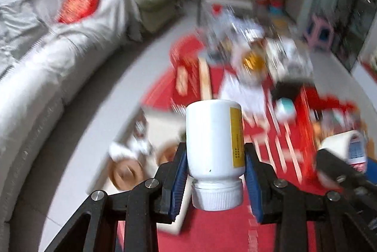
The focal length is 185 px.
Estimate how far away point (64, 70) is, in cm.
71.9
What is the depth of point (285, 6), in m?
3.499
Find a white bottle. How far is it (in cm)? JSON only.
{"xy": [214, 139], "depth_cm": 9.4}
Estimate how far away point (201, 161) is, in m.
0.092
